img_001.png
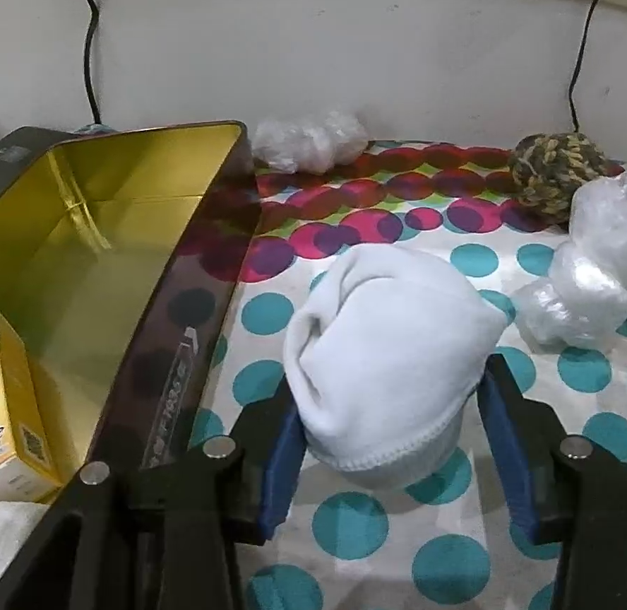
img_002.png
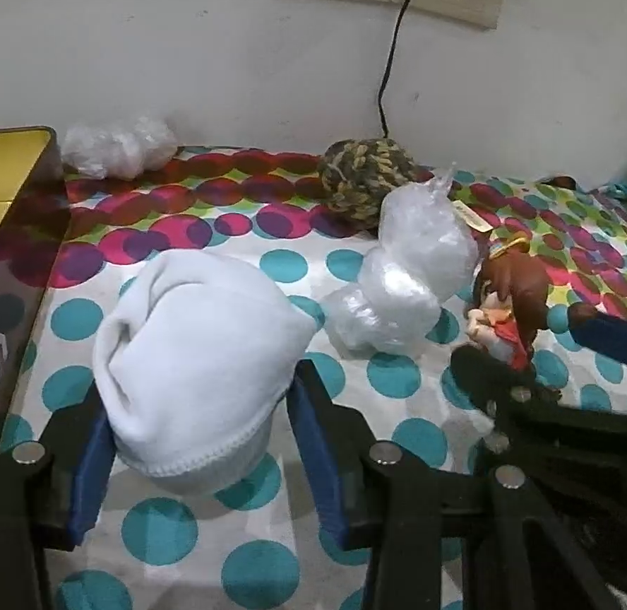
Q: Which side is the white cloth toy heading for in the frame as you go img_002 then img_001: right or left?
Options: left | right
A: right
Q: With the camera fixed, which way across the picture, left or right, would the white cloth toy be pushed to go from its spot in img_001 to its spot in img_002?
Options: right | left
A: left
